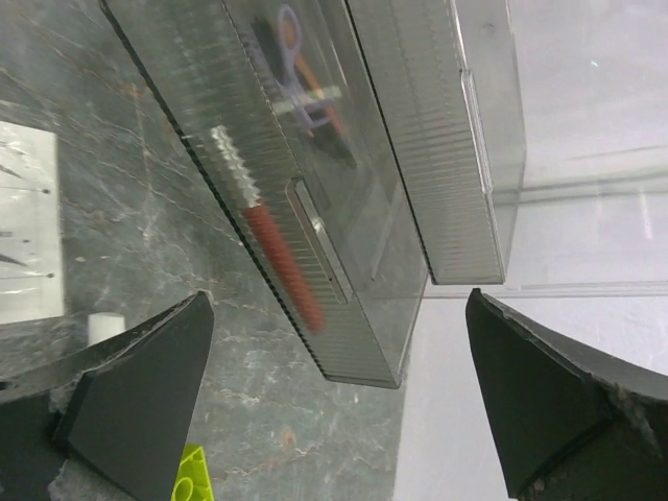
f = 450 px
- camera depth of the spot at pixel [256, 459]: 30.9 cm
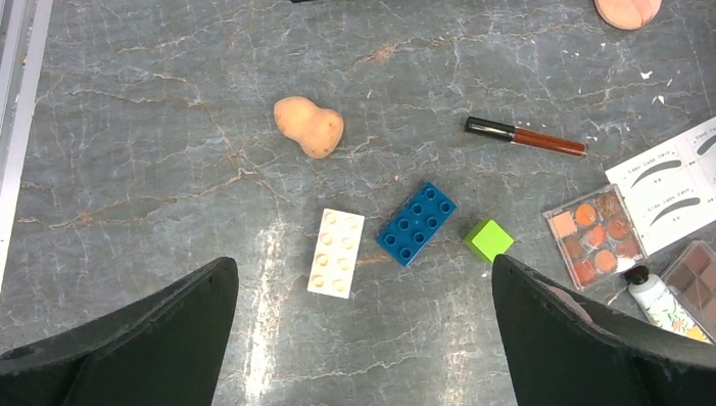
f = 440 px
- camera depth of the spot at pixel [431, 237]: 34.9 cm
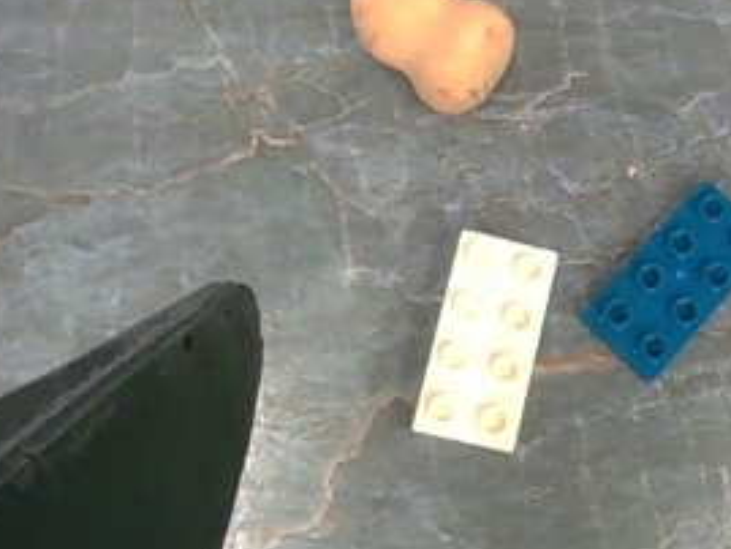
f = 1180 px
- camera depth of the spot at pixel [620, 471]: 37.9 cm
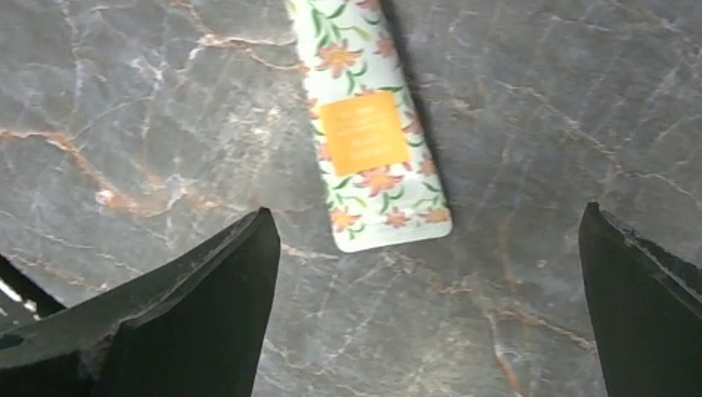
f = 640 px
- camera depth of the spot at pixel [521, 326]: 20.2 cm
